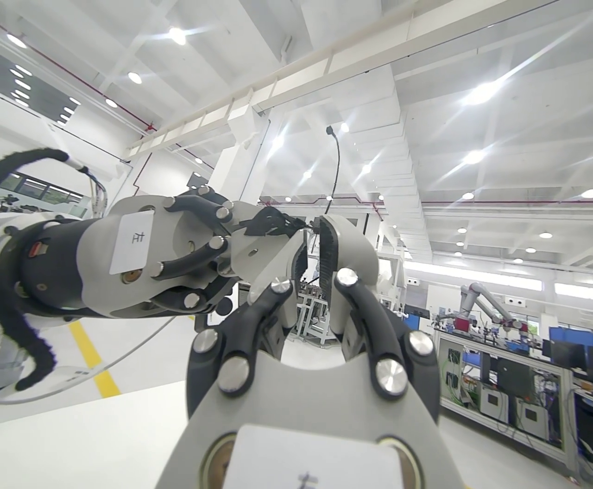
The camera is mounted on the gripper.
The real-world distance between point (529,268) and point (364,20) is approximately 24.5 ft.
The depth of point (364,20) is 10.2 ft.
Looking at point (236,63) and point (450,435), the one further back is point (236,63).
Measured from the camera, the closer of point (529,268) and point (93,463) is point (93,463).
Going straight from point (450,435) to point (156,114) covers 29.4 ft.
The z-distance from the camera to point (156,114) is 19.8 ft.
Seen from the camera, point (425,109) lies at a depth of 12.7 ft.
